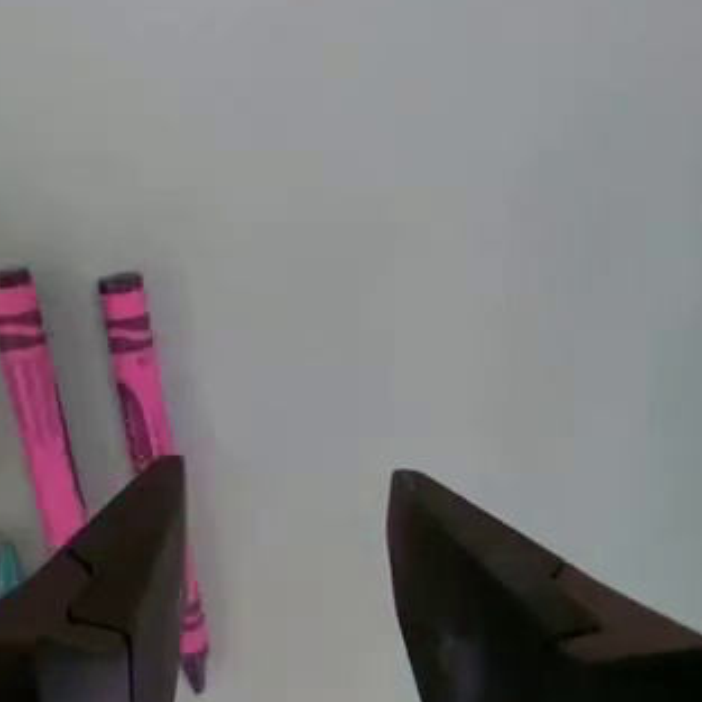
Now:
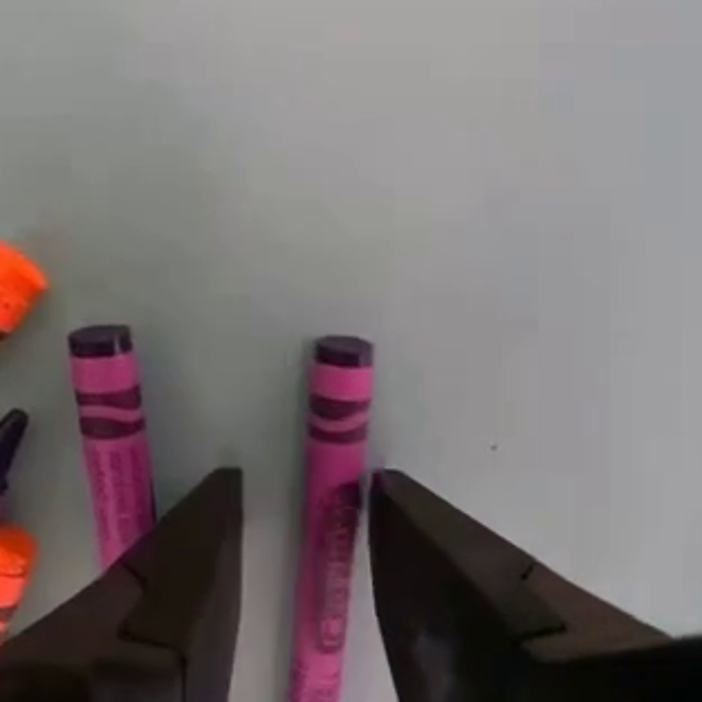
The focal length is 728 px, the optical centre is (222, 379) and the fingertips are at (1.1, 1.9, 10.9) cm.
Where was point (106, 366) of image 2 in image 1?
[13, 295]
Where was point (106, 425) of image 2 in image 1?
[16, 340]
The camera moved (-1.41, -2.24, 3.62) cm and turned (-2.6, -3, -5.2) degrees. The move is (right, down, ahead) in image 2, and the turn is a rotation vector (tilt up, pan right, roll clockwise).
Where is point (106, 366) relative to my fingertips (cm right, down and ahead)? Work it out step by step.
Same point in image 1: (13, 295)
Lens distortion: small
Corrected for the turn = (13, 295) rotated by (2.6, 3, 5.2) degrees = (62, 246)
Disparity in y = 246 − 366 = -120 px
Pixels from centre = 246 − 379 = -133 px
Depth = (focal length × move down − pixels from centre × move ahead) / disparity = (728 × (-2.24) − (-133) × 3.62) / (-120) = (-1630.72 − (-481.46)) / (-120) = -1149.26 / (-120) = 9.6 cm
Right of the camera = (x − centre x) × depth / focal length = (106 − 222) × 9.6 / 728 = -1.5 cm
Down from the camera = (y − centre y) × depth / focal length = (366 − 379) × 9.6 / 728 = -0.2 cm
From the fingertips = (right, down, depth) − fingertips = (-1.5, -0.2, 9.6) − (1.1, 1.9, 10.9) = (-2.6, -2.1, -1.3) cm
Between the fingers? no
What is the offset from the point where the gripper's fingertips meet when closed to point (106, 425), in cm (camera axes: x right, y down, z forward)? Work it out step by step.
Same point in image 1: (16, 340)
Lens distortion: small
Corrected for the turn = (16, 340) rotated by (2.6, 3, 5.2) degrees = (62, 291)
Disparity in y = 291 − 425 = -134 px
Pixels from centre = 291 − 379 = -88 px
Depth = (focal length × move down − pixels from centre × move ahead) / disparity = (728 × (-2.24) − (-88) × 3.62) / (-134) = (-1630.72 − (-318.56)) / (-134) = -1312.16 / (-134) = 9.8 cm
Right of the camera = (x − centre x) × depth / focal length = (106 − 222) × 9.8 / 728 = -1.6 cm
Down from the camera = (y − centre y) × depth / focal length = (425 − 379) × 9.8 / 728 = 0.6 cm
From the fingertips = (right, down, depth) − fingertips = (-1.6, 0.6, 9.8) − (1.1, 1.9, 10.9) = (-2.7, -1.3, -1.1) cm
Between the fingers? maybe
